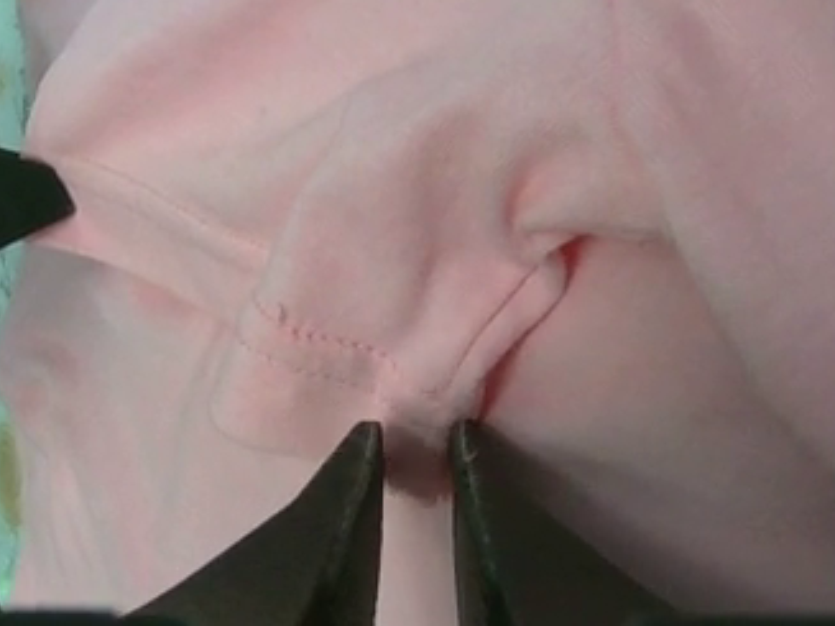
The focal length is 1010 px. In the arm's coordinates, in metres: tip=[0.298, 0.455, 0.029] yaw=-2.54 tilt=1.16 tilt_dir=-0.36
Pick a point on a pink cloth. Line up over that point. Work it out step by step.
Pink cloth: pixel (711, 88)
Spot straight below the gripper: (421, 443)
Offset right in the picture ≈ 0.050 m
Offset up in the picture ≈ 0.045 m
Picture right, in the arm's axes = (cos(yaw), sin(yaw)) = (cos(-2.54), sin(-2.54)) = (-0.824, -0.566)
Picture up, in the arm's axes = (-sin(yaw), cos(yaw)) = (0.566, -0.824)
Move = offset right × picture right + offset up × picture up = 0.050 × (-0.824, -0.566) + 0.045 × (0.566, -0.824) = (-0.016, -0.065) m
Goal = tip + move = (0.298, 0.455) + (-0.016, -0.065) = (0.282, 0.390) m
Length of the move = √((-0.016)² + (-0.065)²) = 0.067 m
Already lined up (within 0.02 m)? 0.067 ≥ 0.02, so no
